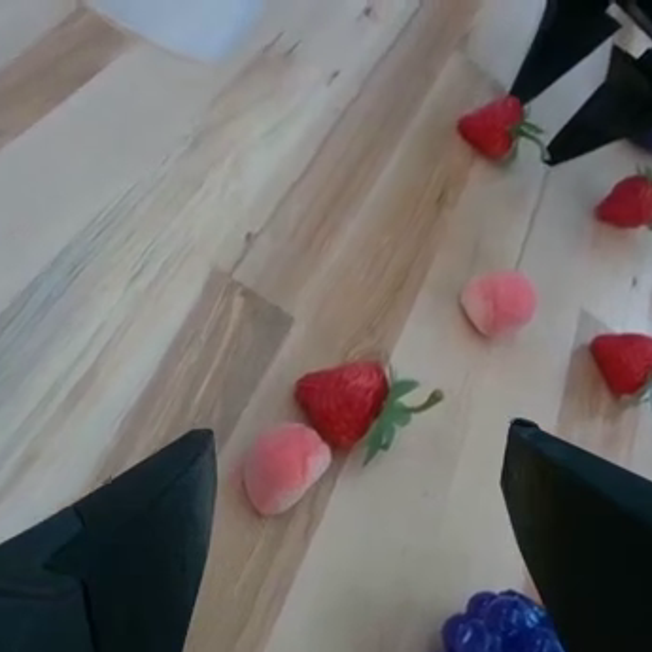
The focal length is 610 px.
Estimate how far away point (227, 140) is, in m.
0.283
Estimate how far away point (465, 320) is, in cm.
29.4
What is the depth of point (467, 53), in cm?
40.7
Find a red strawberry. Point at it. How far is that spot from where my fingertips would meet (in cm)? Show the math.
Where the fingertips would meet: pixel (355, 453), depth ≈ 11.0 cm
Red strawberry: pixel (643, 201), depth ≈ 36.5 cm
Forward = object depth − fingertip depth = 36.5 − 11.0 = 25.5 cm
Right of the fingertips ≈ 19.7 cm
Down from the fingertips ≈ -10.6 cm
Straight-line distance = √(forward² + right² + down²) = √(25.5² + 19.7² + (-10.6)²) = 33.9 cm
